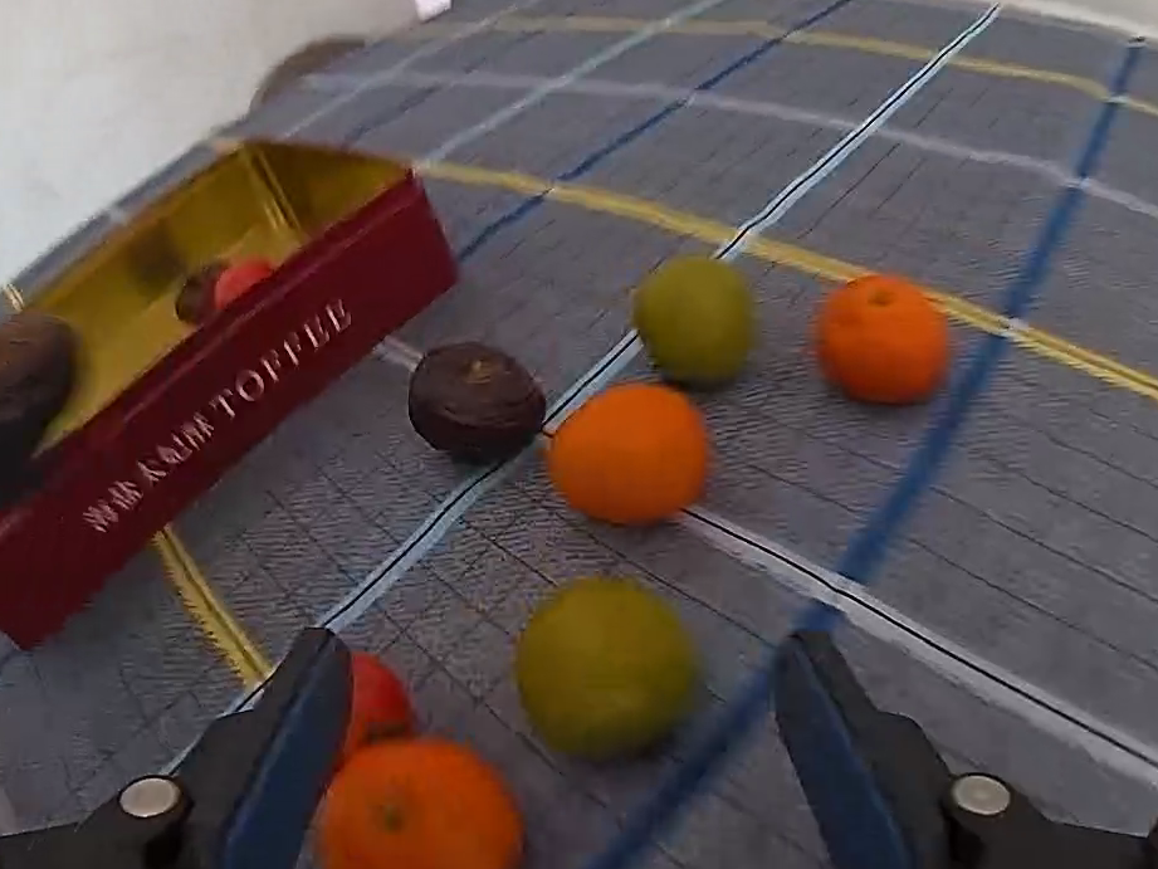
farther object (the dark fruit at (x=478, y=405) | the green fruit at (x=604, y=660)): The dark fruit.
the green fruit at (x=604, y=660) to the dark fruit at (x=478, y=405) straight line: 94 millimetres.
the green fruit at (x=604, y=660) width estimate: 35 millimetres.
